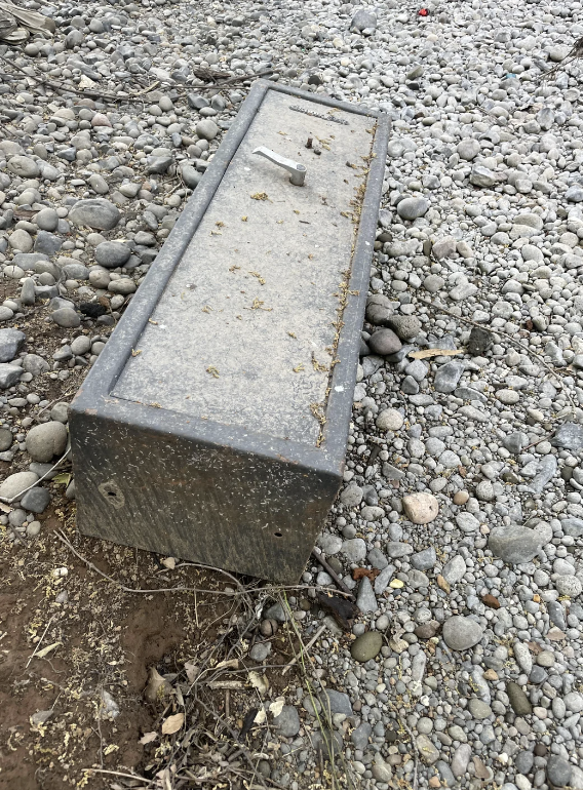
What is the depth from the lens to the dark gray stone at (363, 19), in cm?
545.7
